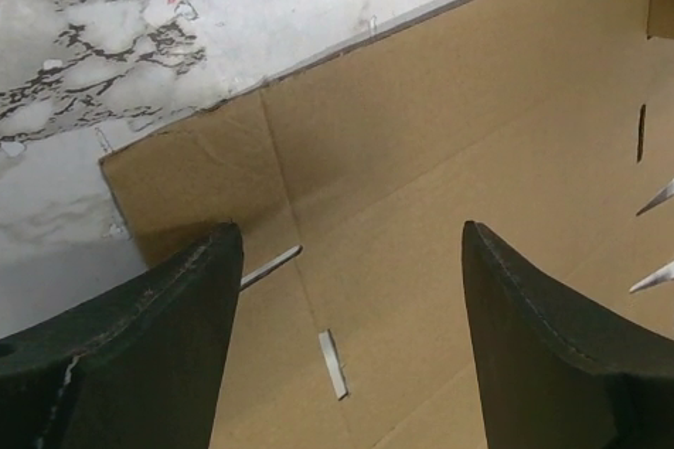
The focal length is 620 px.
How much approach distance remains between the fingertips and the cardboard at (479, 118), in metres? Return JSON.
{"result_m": 0.056}
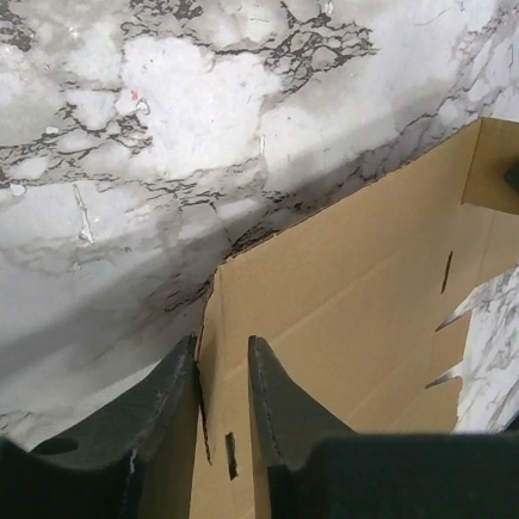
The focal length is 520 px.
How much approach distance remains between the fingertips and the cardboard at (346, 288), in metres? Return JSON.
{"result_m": 0.063}
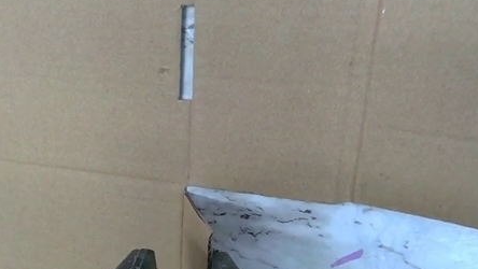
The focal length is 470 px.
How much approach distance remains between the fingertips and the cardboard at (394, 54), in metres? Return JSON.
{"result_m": 0.039}
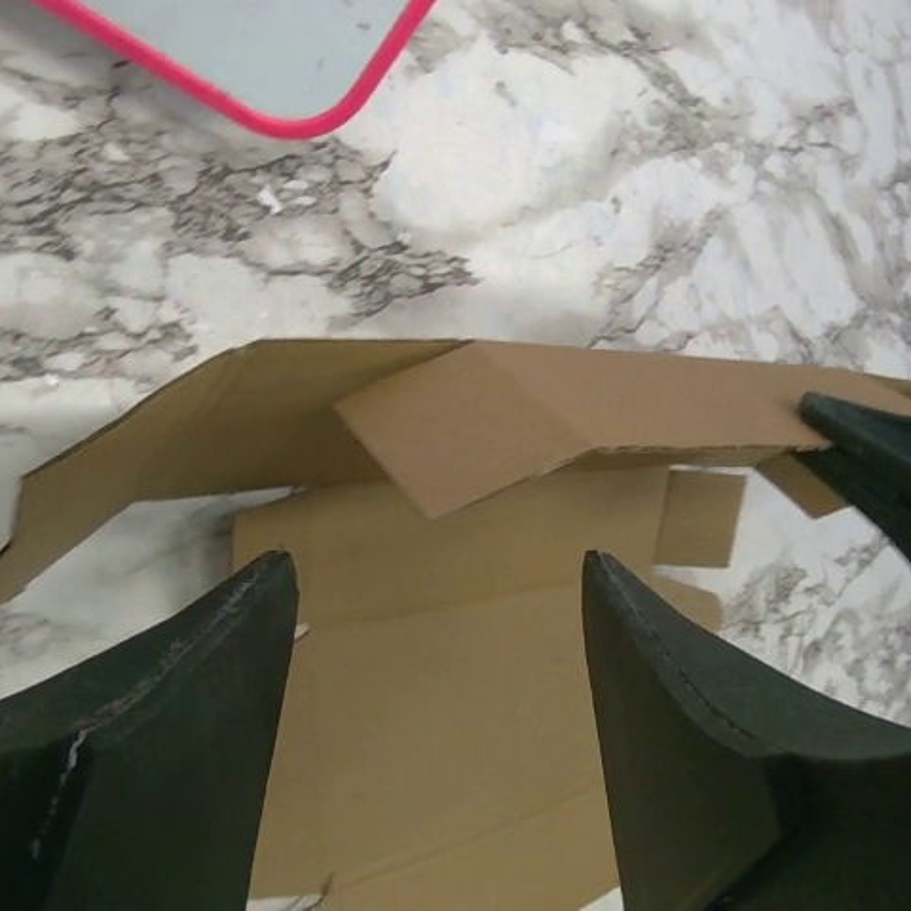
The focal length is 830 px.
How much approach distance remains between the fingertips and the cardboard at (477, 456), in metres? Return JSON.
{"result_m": 0.028}
